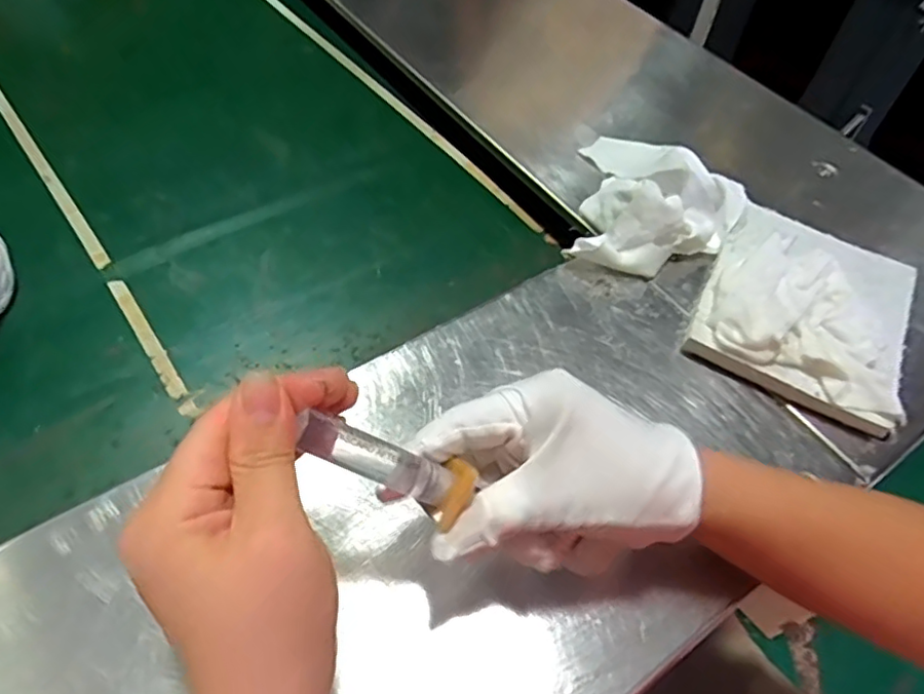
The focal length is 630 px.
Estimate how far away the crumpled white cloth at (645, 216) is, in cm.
47.8
